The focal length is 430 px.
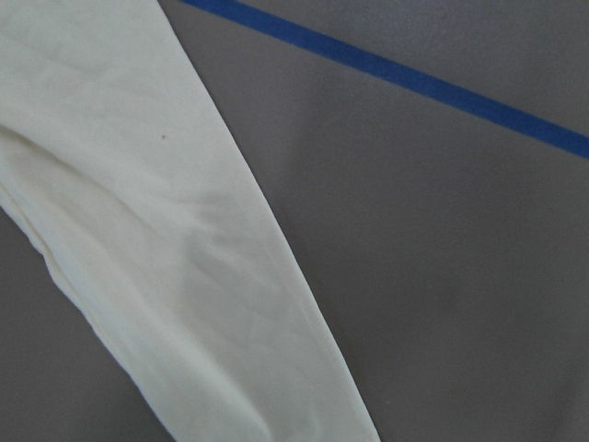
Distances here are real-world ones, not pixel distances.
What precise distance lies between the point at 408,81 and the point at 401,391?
0.502 feet

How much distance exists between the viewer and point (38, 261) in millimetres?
213

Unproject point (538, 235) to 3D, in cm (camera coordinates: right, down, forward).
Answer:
(11.9, 0.8, 20.9)

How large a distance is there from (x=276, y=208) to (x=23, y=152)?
0.130 metres

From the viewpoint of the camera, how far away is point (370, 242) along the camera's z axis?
0.689ft

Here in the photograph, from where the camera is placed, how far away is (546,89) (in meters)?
0.208

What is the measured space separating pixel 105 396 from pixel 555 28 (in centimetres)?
28.8

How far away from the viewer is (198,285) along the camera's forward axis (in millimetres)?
211

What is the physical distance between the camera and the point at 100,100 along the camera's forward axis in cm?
21.1

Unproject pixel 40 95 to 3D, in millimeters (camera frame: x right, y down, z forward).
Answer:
(-127, -62, 211)

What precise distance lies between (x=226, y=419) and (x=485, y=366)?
0.428 ft

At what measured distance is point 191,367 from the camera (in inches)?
8.31

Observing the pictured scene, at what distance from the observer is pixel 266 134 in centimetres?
21.0

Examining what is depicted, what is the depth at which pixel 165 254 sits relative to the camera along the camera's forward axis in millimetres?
211

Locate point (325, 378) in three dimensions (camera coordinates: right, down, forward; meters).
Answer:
(0.015, 0.079, 0.210)

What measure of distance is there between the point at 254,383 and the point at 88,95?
0.165 metres

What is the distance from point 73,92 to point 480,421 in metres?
0.260

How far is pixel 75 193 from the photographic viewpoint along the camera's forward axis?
212 millimetres
